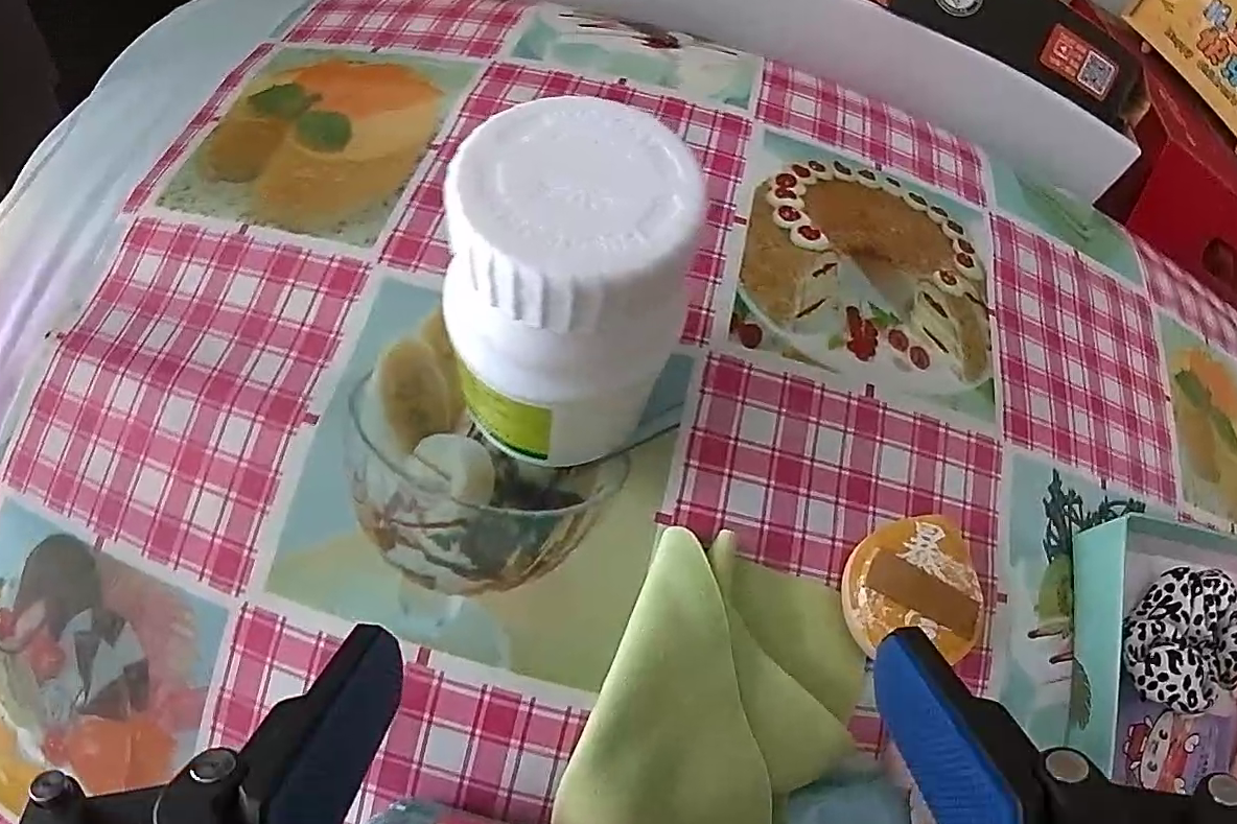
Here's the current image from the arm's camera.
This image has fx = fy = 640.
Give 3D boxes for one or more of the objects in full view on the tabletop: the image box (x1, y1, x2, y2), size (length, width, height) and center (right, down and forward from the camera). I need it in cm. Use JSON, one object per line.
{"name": "white plastic bottle", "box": [444, 97, 705, 467], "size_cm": [5.3, 4.9, 9.9], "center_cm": [-1.4, -2.1, 15.8]}

